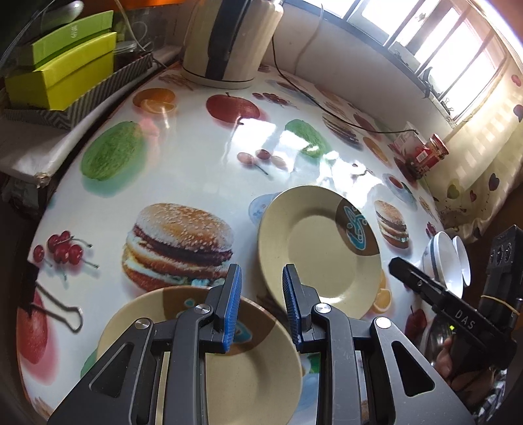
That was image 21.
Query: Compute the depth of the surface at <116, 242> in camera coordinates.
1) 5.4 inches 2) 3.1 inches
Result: 1) 5.4 inches
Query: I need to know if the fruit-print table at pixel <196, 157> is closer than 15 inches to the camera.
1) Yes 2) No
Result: 1) Yes
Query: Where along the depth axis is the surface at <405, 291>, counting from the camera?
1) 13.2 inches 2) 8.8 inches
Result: 2) 8.8 inches
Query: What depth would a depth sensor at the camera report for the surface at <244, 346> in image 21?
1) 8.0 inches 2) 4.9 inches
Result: 2) 4.9 inches
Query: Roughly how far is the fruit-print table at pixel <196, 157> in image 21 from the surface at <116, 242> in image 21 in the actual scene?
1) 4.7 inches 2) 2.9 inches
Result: 1) 4.7 inches
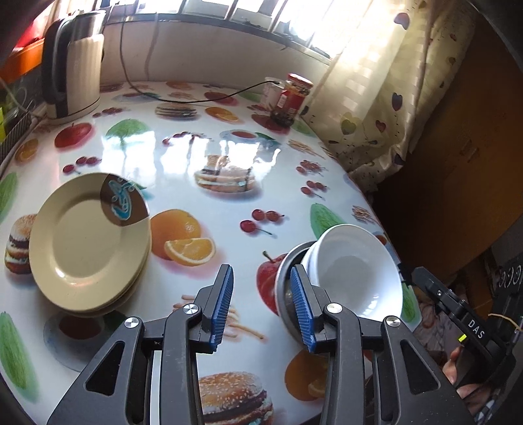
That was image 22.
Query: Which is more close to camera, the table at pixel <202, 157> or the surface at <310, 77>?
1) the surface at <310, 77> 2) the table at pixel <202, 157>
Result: 2) the table at pixel <202, 157>
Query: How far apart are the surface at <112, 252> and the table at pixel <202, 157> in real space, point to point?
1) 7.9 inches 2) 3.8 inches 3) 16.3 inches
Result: 1) 7.9 inches
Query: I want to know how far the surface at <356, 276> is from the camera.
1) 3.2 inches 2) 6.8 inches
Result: 2) 6.8 inches
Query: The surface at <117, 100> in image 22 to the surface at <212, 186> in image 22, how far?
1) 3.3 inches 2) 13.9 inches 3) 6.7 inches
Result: 2) 13.9 inches
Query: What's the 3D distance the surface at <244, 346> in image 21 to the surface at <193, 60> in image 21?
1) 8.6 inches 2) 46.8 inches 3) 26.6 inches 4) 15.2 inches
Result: 4) 15.2 inches
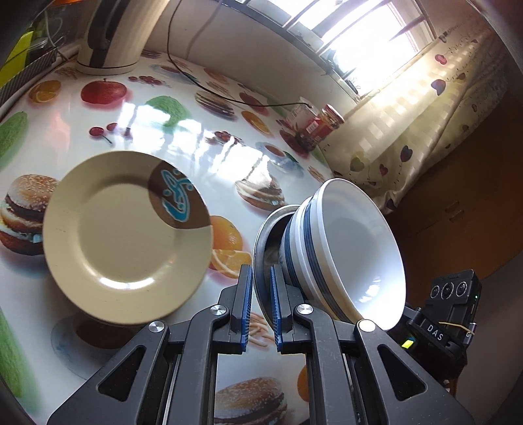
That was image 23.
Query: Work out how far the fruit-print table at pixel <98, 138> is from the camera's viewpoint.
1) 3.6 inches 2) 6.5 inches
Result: 2) 6.5 inches
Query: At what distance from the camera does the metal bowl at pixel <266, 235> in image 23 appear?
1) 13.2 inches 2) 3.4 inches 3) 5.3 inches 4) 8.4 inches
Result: 3) 5.3 inches
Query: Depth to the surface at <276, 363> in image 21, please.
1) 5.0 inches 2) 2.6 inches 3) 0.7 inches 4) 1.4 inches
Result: 1) 5.0 inches
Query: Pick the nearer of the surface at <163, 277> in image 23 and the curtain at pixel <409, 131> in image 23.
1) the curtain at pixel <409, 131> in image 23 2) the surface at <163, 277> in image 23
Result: 2) the surface at <163, 277> in image 23
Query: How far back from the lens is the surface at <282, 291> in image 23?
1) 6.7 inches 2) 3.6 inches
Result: 2) 3.6 inches
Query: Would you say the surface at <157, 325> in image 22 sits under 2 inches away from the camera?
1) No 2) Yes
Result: 1) No
